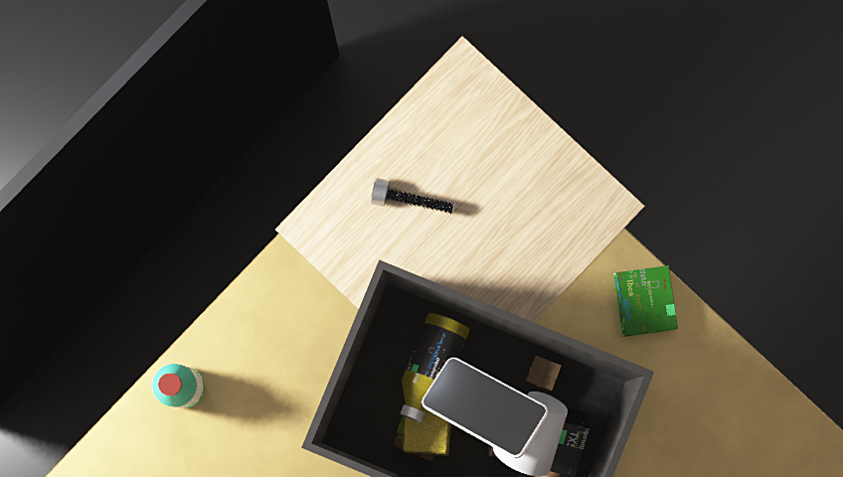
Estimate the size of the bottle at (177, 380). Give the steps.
True size ≈ 5.7 cm
Edge pixels: (177, 364), (177, 406)
Size in the image = 406 - 364 = 42 px
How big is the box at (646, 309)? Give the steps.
True size ≈ 8.8 cm
Edge pixels: (641, 269), (650, 332)
Size in the image = √((650 - 641)² + (332 - 269)²) = 64 px
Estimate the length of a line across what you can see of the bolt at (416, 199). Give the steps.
True size ≈ 11.7 cm
Edge pixels: (372, 190), (453, 208)
Size in the image = √((453 - 372)² + (208 - 190)²) = 83 px
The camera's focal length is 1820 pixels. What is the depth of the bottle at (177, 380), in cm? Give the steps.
Distance = focal length × true size / size in the image = 1820 × 5.7 / 42 = 247.0 cm
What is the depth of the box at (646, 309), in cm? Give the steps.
Distance = focal length × true size / size in the image = 1820 × 8.8 / 64 = 250.3 cm
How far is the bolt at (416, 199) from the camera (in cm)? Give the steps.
Distance = focal length × true size / size in the image = 1820 × 11.7 / 83 = 256.6 cm
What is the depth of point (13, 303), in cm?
289.3
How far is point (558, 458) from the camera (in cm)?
241.4
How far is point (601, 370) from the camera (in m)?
2.519
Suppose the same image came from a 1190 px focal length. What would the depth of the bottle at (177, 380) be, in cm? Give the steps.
Distance = focal length × true size / size in the image = 1190 × 5.7 / 42 = 161.5 cm
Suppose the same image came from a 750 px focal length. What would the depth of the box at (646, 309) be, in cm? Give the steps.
Distance = focal length × true size / size in the image = 750 × 8.8 / 64 = 103.1 cm
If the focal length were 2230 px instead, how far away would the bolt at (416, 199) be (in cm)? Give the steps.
Distance = focal length × true size / size in the image = 2230 × 11.7 / 83 = 314.3 cm
